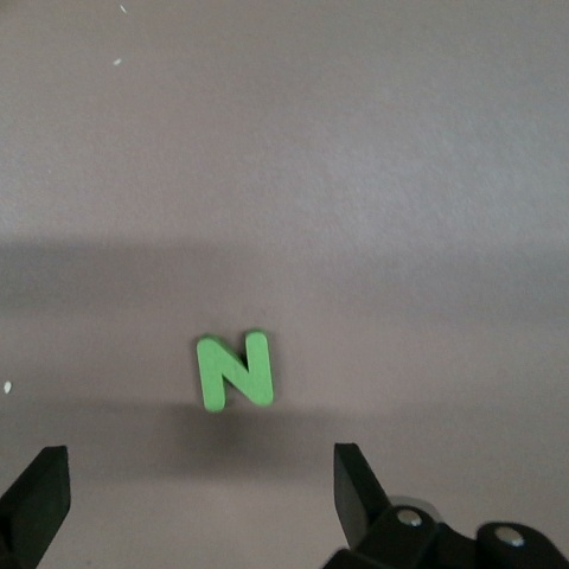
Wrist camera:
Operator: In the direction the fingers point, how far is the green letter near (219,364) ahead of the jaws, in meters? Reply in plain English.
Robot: Depth-wise, along the approach, the green letter near (219,364) lies in front of the fingers by 0.031 m.
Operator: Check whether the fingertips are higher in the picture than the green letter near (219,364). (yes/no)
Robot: No.
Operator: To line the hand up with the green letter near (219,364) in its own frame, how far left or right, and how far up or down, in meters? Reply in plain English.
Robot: To center the green letter near (219,364) on the tool axis, the gripper moves 0.006 m to the right and 0.024 m up.
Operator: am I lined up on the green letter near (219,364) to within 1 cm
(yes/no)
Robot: no
